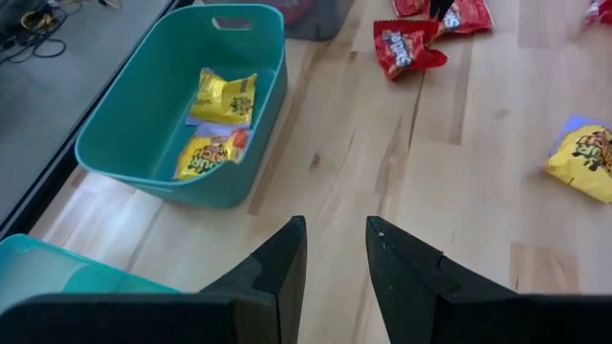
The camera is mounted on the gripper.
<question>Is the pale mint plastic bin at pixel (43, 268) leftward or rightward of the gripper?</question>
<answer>left</answer>
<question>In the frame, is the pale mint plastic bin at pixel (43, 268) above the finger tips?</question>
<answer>no</answer>
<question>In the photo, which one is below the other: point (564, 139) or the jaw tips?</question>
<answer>the jaw tips</answer>
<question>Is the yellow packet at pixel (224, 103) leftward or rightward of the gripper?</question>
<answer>left</answer>
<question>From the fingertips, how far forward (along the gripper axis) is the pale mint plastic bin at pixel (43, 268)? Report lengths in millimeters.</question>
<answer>roughly 128 millimeters</answer>
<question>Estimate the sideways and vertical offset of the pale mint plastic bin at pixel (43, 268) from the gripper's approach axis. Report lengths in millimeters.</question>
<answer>left 245 millimeters, down 115 millimeters</answer>
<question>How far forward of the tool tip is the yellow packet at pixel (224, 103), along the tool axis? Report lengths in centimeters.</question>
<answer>roughly 23.7 centimeters</answer>
